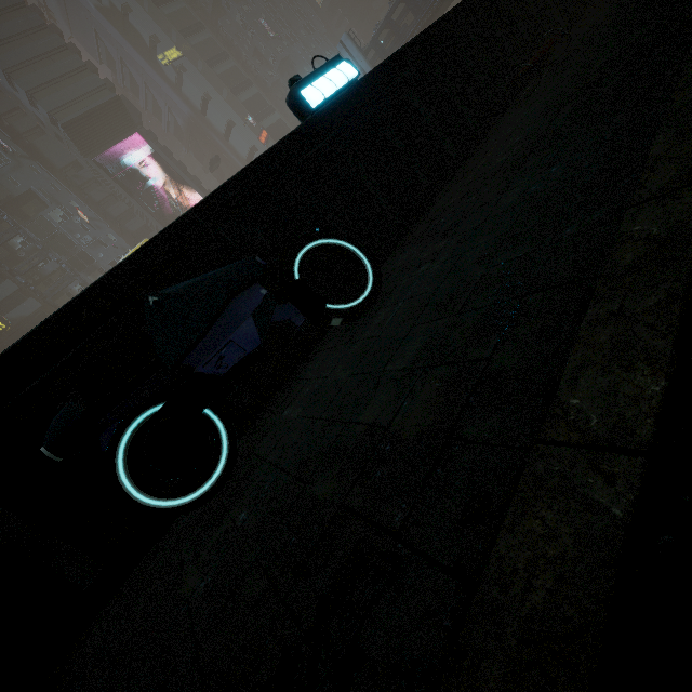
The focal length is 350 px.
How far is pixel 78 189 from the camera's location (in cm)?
5103

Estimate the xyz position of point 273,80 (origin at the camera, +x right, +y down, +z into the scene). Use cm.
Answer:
(-1611, -5859, 7638)

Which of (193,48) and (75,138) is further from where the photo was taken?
(193,48)

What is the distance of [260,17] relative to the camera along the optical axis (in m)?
69.9

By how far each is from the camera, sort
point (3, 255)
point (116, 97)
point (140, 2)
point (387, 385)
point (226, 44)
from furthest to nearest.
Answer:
1. point (226, 44)
2. point (140, 2)
3. point (116, 97)
4. point (3, 255)
5. point (387, 385)

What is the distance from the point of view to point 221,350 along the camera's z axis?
291 centimetres

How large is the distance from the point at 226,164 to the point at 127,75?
27.9 m

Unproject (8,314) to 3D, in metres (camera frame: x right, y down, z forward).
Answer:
(-40.47, -3.82, 41.44)

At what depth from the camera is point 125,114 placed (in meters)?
50.4

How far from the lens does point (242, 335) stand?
297cm

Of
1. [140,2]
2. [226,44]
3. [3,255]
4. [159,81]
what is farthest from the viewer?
[226,44]

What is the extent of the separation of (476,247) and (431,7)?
49541 mm

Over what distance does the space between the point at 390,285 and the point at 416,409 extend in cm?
217

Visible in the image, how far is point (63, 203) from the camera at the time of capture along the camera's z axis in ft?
157

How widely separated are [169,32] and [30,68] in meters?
30.3

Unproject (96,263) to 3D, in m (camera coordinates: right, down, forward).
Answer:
(-35.21, -11.68, 48.88)

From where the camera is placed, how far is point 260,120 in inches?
2689

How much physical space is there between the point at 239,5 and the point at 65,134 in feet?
155

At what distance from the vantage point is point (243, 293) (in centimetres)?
319

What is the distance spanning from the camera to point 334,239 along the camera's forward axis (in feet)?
12.0

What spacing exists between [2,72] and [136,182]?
25.6 metres

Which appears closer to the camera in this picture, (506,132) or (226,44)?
(506,132)

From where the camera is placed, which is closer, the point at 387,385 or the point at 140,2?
the point at 387,385
